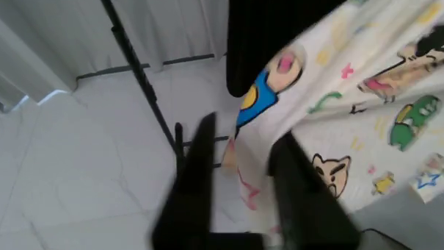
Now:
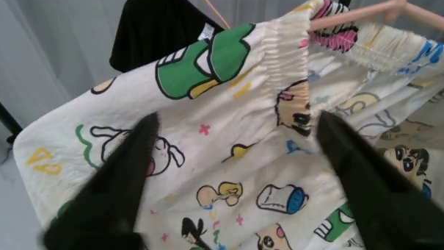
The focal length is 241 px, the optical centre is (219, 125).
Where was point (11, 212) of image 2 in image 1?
[89, 129]
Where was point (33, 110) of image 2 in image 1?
[93, 39]
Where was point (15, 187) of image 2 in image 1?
[88, 109]
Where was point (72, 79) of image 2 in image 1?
[128, 2]
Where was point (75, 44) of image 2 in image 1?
out of view
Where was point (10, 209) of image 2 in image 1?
[88, 127]
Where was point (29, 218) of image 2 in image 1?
[105, 133]
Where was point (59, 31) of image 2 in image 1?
out of view
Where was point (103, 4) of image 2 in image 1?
out of view
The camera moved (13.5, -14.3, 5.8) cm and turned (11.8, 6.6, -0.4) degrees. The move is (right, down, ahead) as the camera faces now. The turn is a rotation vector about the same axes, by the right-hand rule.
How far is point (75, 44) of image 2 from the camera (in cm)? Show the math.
Same point in image 1: out of view, so can't triangulate
Depth by eye ≈ 107.2 cm
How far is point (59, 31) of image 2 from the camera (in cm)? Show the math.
Same point in image 1: out of view, so can't triangulate
Depth by eye ≈ 100.7 cm
